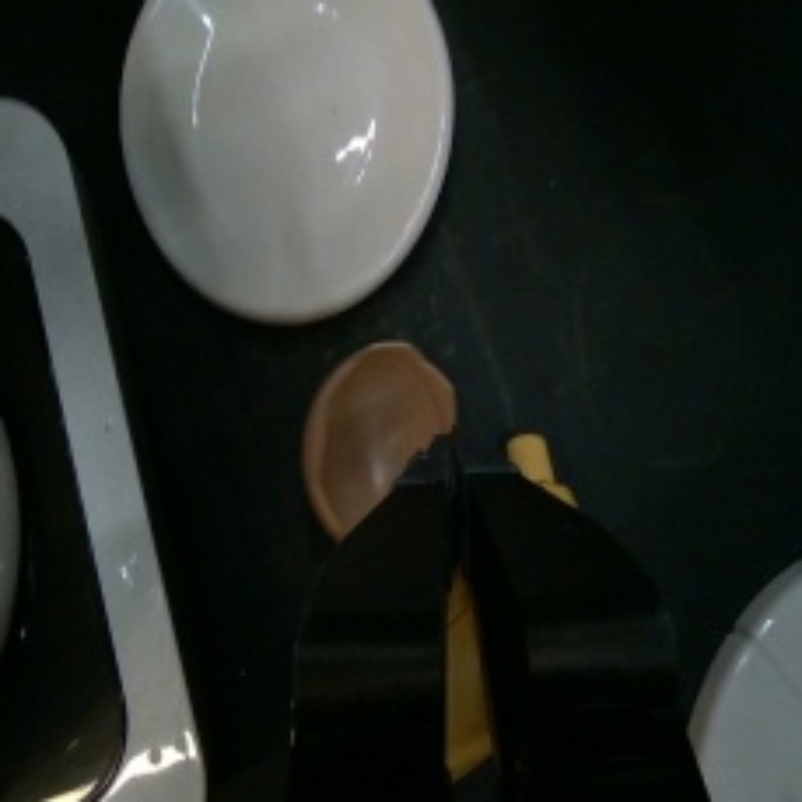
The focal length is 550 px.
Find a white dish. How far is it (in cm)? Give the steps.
Position in the image: (288, 120)
Edges: (120, 134), (450, 134)
Apparent size = 450 - 120 = 330 px
Physical size: about 9.7 cm
Depth = focal length * physical size / apparent size = 550 * 9.7 / 330 = 16.2 cm
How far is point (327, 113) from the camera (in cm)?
16.8
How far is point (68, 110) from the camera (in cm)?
17.2
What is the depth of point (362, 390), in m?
0.149
